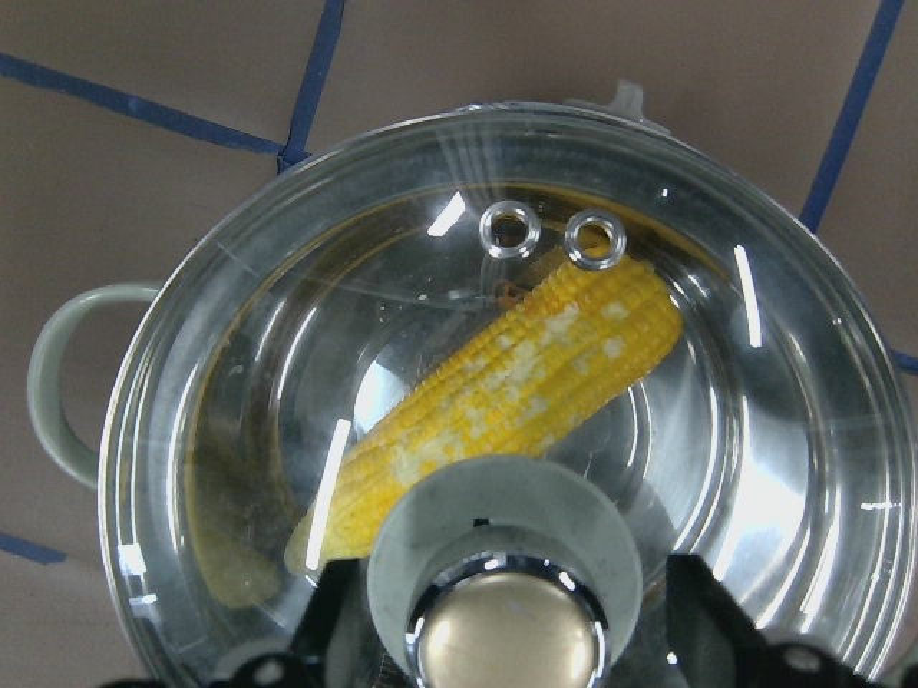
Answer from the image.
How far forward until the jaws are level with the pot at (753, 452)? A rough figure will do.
Looks like 0.09 meters.

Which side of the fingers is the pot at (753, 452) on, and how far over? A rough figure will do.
Close to 0.10 meters right.

